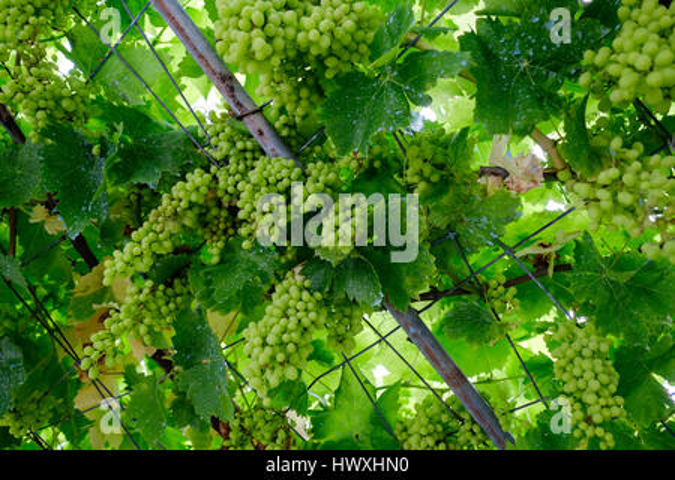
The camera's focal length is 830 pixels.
I want to know how far the brown branch at pixel [506, 285] is from the camera.
A) 42.4 cm
B) 135.3 cm
C) 241.9 cm
D) 75.7 cm
B

Range to the bunch of green grapes at pixel [173, 222]?
A) 71.3 cm
B) 115.5 cm
B

Estimate the camera's range to the green leaf at pixel [522, 69].
A) 183.8 cm
B) 104.2 cm
B

how far away is the point at [476, 182] from the camera in this shot
A) 171.5 cm
B) 255.1 cm
C) 379.6 cm
D) 115.2 cm
D

At what distance from the camera does the point at [134, 90] appear?
A) 136.2 cm
B) 525.3 cm
C) 267.5 cm
A

